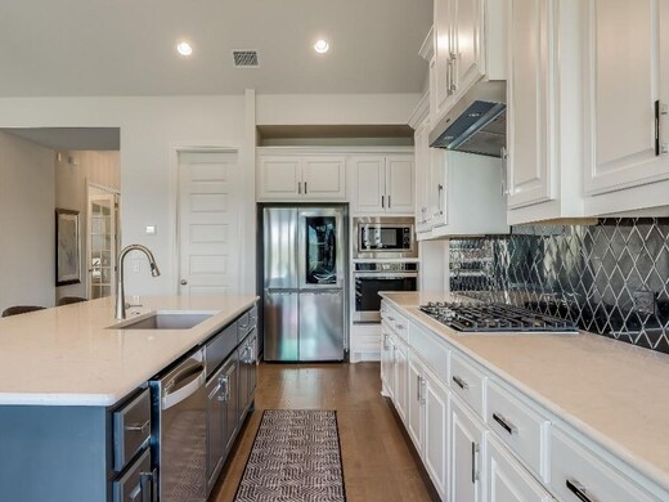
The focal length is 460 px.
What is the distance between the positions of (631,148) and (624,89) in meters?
0.16

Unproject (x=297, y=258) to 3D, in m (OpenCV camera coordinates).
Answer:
(-0.41, 0.08, 5.01)

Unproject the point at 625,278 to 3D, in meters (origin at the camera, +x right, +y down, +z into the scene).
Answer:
(1.03, 0.10, 1.71)

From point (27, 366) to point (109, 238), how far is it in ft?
26.7

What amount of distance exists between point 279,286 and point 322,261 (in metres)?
0.54

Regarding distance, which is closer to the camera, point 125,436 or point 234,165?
point 125,436

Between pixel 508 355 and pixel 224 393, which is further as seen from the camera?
pixel 224 393

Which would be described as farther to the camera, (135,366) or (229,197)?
(229,197)

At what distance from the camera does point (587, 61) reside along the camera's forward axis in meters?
1.43

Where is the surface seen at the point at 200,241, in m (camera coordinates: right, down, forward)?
(-1.54, -0.11, 5.20)

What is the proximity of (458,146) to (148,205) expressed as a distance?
3.72 metres

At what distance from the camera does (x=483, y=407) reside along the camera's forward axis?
4.94 ft

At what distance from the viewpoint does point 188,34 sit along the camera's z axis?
14.1 feet

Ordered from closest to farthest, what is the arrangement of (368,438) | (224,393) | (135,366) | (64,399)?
(64,399)
(135,366)
(224,393)
(368,438)

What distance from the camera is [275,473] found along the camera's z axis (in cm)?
250

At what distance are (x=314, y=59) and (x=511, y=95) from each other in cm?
324

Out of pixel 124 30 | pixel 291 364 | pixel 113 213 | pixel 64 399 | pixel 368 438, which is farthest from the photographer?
pixel 113 213

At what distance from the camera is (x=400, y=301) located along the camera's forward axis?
324 cm

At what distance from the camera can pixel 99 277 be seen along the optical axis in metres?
8.20

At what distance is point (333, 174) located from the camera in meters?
5.12

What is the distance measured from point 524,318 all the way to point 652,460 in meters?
1.38

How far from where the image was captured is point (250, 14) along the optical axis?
163 inches

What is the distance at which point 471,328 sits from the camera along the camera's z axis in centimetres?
190
